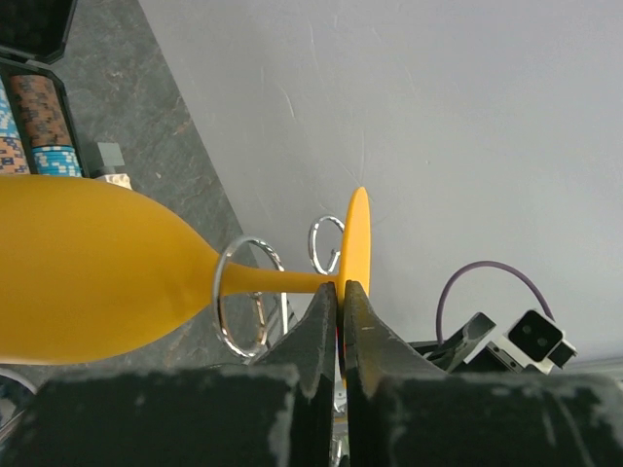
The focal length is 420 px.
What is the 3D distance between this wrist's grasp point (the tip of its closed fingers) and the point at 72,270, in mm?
94

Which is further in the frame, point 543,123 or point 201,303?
point 543,123

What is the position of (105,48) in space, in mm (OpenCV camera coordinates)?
(-283, -257, 605)

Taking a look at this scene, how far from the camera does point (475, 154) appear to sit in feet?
2.237

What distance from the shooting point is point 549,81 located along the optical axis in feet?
2.001

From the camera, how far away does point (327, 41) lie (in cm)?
68.2

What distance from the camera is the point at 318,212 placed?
0.802m

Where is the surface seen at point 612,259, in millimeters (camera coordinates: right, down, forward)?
(524, 45, 682)

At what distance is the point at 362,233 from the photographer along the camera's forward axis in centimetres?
16.1

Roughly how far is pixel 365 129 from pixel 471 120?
176 mm

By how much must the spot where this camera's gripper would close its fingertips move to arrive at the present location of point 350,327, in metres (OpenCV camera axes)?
(-0.002, 0.003, -0.051)

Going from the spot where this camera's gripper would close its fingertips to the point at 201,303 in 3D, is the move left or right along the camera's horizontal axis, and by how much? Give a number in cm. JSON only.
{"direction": "left", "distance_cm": 5.5}

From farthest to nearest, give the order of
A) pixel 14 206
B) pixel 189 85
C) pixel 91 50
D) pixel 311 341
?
pixel 189 85, pixel 91 50, pixel 14 206, pixel 311 341

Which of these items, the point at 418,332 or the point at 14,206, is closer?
the point at 14,206

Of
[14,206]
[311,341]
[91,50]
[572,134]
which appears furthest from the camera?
[572,134]

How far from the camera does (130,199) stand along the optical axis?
6.90 inches

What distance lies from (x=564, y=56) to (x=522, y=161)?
16.4 cm

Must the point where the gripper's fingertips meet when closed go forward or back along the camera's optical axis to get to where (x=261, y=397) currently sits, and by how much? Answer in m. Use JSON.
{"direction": "back", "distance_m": 0.116}

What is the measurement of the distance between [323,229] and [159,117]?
340 mm

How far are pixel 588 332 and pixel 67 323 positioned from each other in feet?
2.838

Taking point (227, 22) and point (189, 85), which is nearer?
point (227, 22)

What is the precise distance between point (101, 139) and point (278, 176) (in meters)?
0.312

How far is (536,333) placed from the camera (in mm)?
407

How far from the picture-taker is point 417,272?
79.6cm

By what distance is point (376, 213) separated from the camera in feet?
2.529

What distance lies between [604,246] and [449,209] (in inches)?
10.69

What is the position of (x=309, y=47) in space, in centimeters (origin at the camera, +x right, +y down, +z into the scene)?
(-0.3, -30.7, 69.3)
